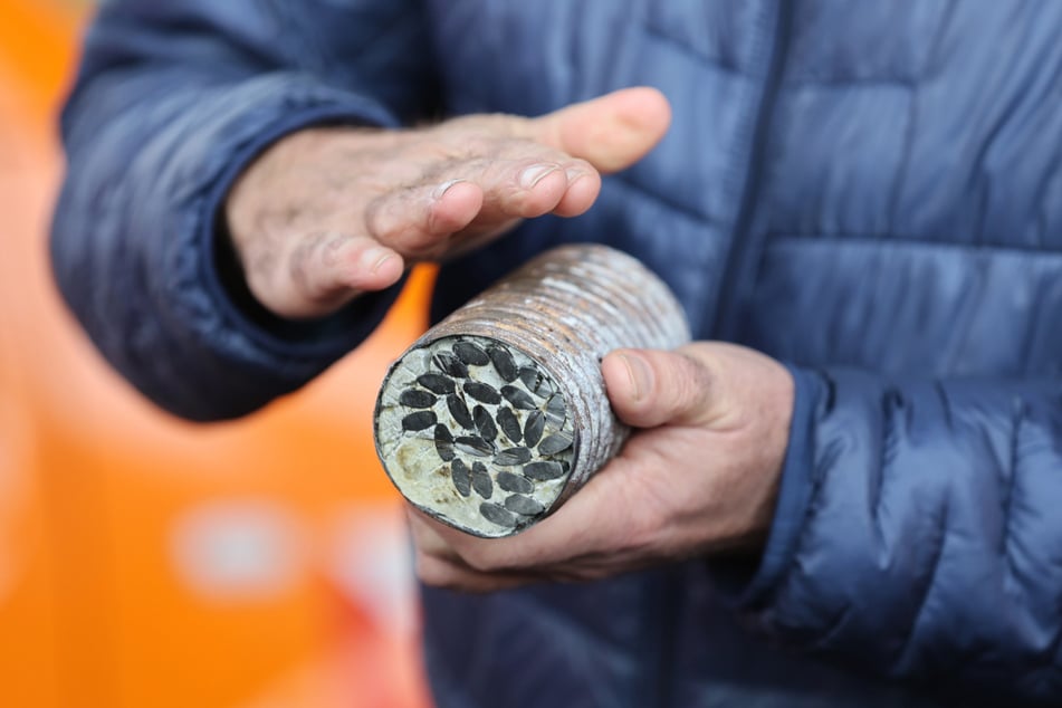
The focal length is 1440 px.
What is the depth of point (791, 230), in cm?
68.1
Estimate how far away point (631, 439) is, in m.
0.596
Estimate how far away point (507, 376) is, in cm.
52.9
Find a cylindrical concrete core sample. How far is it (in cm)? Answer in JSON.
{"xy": [519, 390], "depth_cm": 52.9}
